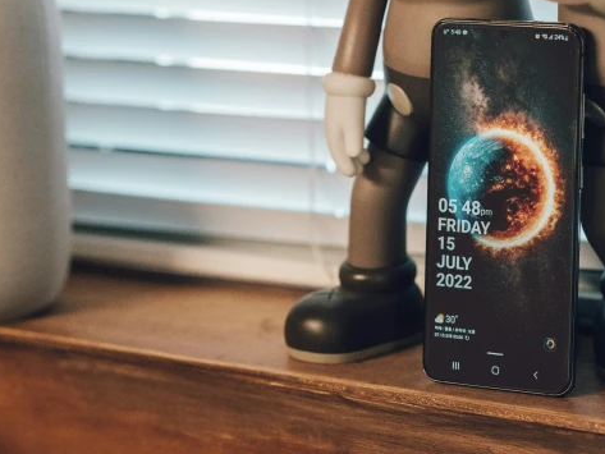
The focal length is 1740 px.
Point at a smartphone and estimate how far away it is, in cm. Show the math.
Position in the image: (503, 203)
Opposite edges: (500, 388), (508, 22)
Size in pixels = √((508 − 500)² + (388 − 22)²) = 366 px
Real size ≈ 16.2 cm
Depth = focal length × real size ÷ size in pixels = 1740 × 16.2 ÷ 366 = 77.0 cm
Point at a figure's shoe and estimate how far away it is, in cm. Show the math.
Position in the image: (357, 316)
Opposite edges: (285, 342), (420, 293)
Size in pixels = √((420 − 285)² + (342 − 293)²) = 144 px
Real size ≈ 6.8 cm
Depth = focal length × real size ÷ size in pixels = 1740 × 6.8 ÷ 144 = 82.2 cm
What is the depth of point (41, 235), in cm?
88.9
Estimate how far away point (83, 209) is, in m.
1.01
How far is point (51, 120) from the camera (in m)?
0.90
